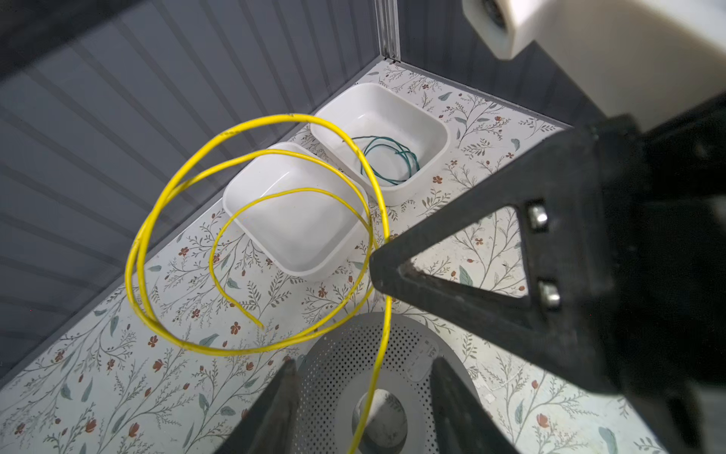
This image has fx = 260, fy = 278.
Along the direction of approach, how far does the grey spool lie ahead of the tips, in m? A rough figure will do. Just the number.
0.13

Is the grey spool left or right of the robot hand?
left

